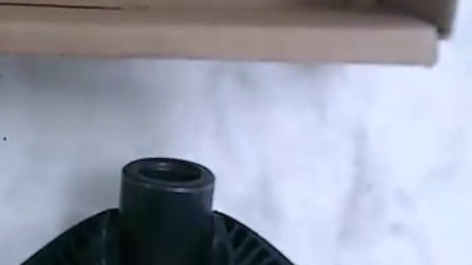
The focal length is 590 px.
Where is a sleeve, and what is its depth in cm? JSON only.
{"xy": [164, 249], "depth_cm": 11.8}
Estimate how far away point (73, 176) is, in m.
0.147
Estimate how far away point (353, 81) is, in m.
0.134
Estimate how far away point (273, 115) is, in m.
0.138
